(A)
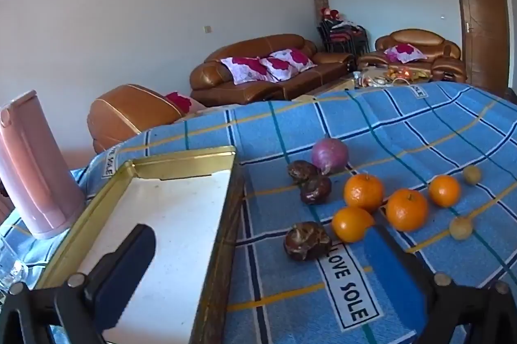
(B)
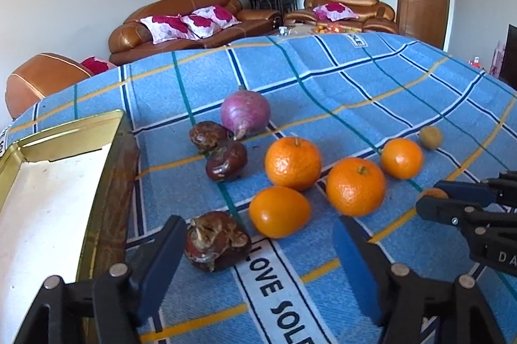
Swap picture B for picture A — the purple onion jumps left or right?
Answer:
right
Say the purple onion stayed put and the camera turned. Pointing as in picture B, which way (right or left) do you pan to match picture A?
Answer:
left
